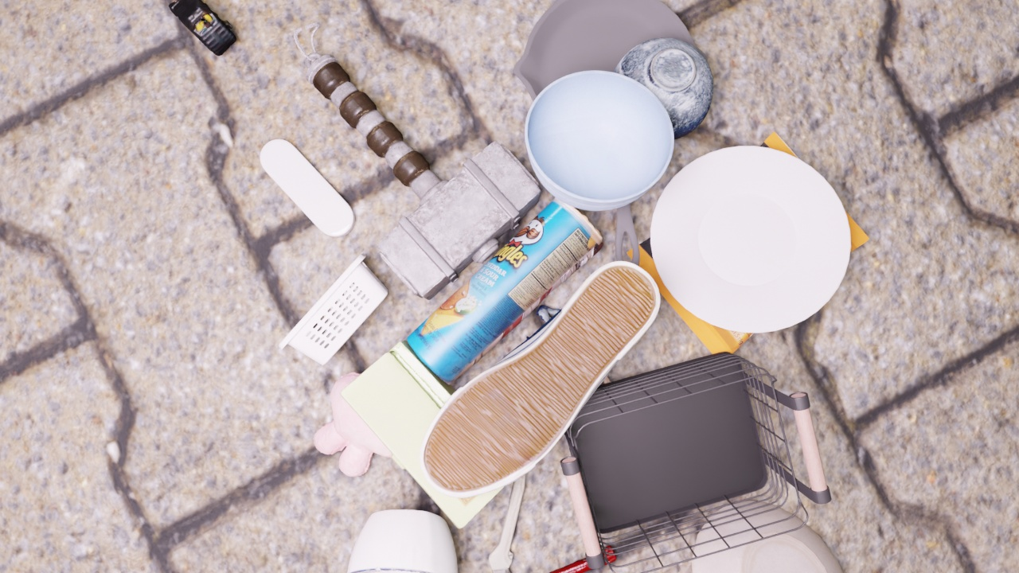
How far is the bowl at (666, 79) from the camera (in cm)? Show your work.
Endpoints: (635, 46), (702, 121)
Actual size ≈ 10.8 cm
Size in pixels = √((702 − 635)² + (121 − 46)²) = 101 px
Focal length ≈ 730 px
Depth = focal length × actual size ÷ size in pixels = 730 × 10.8 ÷ 101 = 78.1 cm
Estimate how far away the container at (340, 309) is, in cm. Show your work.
Endpoints: (364, 255), (279, 348)
Actual size ≈ 13.6 cm
Size in pixels = √((364 − 279)² + (348 − 255)²) = 126 px
Depth = focal length × actual size ÷ size in pixels = 730 × 13.6 ÷ 126 = 78.8 cm
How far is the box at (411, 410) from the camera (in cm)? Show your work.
Endpoints: (370, 366), (486, 505)
Actual size ≈ 19.0 cm
Size in pixels = √((486 − 370)² + (505 − 366)²) = 181 px
Depth = focal length × actual size ÷ size in pixels = 730 × 19.0 ÷ 181 = 76.6 cm
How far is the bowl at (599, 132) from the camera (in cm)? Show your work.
Endpoints: (525, 140), (675, 140)
Actual size ≈ 15.5 cm
Size in pixels = 675 − 525 = 150 px
Depth = focal length × actual size ÷ size in pixels = 730 × 15.5 ÷ 150 = 75.4 cm
